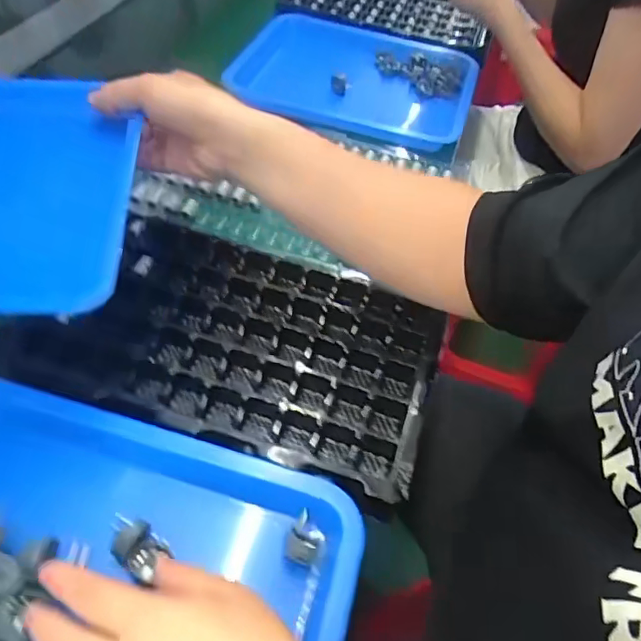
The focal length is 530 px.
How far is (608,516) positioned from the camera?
1.036ft

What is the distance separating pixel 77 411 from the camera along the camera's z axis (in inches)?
16.05

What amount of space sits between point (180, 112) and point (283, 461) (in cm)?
28.0

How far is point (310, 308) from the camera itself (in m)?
0.504

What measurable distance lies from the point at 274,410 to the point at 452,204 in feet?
0.724

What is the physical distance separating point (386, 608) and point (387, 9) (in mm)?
951

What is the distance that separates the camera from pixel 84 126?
43.3 centimetres

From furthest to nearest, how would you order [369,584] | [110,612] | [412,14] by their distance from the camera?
[412,14], [369,584], [110,612]

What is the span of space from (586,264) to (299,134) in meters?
0.229

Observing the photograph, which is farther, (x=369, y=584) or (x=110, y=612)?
(x=369, y=584)

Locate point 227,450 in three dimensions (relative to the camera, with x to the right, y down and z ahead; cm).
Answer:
(-6.9, 9.7, 39.6)

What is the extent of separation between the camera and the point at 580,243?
319 millimetres

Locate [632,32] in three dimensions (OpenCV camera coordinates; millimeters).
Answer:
(375, -346, 630)

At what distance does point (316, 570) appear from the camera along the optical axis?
378 mm

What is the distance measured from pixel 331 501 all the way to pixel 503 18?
3.162 feet

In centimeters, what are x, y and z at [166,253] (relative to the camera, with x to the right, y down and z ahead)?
(-15.4, -6.7, 52.8)

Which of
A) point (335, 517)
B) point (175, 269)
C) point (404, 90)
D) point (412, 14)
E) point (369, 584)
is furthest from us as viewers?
point (412, 14)

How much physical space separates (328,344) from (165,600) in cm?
24.9

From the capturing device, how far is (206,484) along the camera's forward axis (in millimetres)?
400

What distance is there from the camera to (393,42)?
0.861 meters

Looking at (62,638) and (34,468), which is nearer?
(62,638)

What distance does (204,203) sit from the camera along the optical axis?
59.0 centimetres

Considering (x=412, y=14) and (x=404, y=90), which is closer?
(x=404, y=90)
